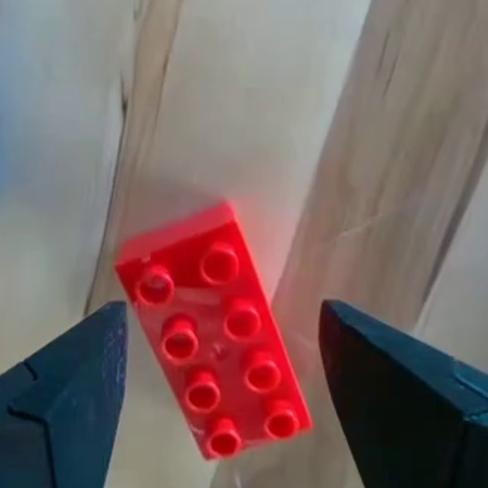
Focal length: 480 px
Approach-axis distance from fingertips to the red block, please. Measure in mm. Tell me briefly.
Estimated 10 millimetres.
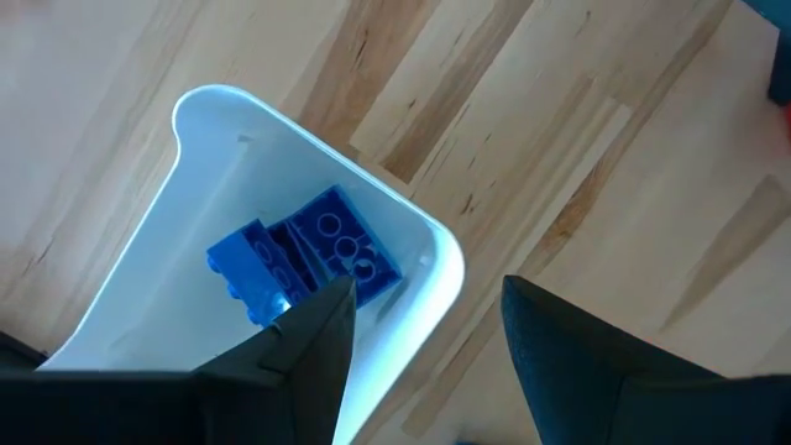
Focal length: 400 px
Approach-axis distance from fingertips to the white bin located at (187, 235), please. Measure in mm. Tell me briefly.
Estimated 128 millimetres.
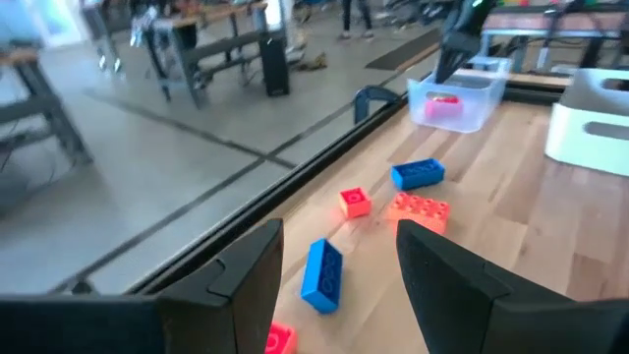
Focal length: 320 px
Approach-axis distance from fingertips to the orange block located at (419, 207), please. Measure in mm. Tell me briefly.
Estimated 240 millimetres.
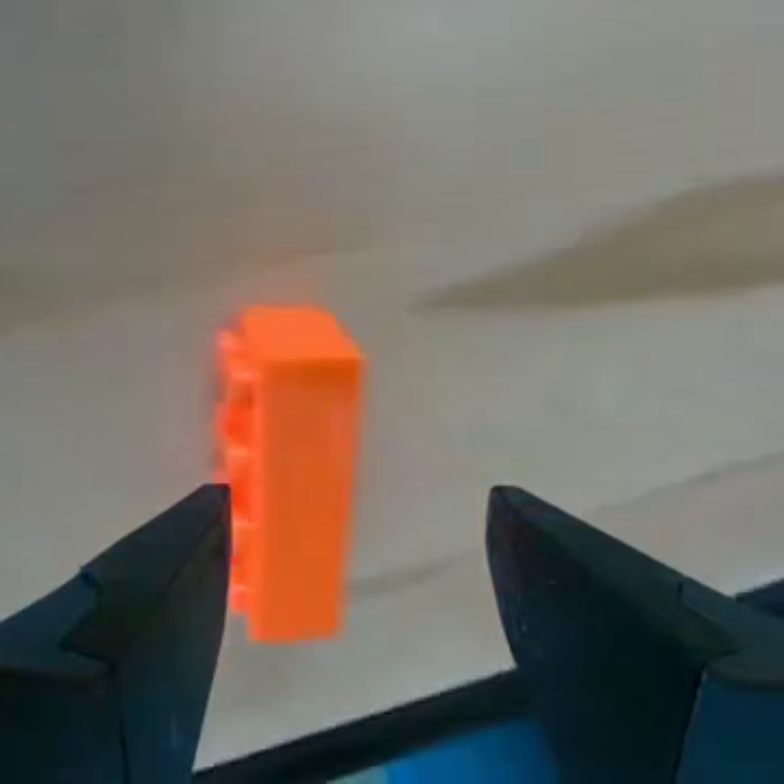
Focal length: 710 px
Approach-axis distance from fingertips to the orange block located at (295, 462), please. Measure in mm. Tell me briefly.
Estimated 14 millimetres.
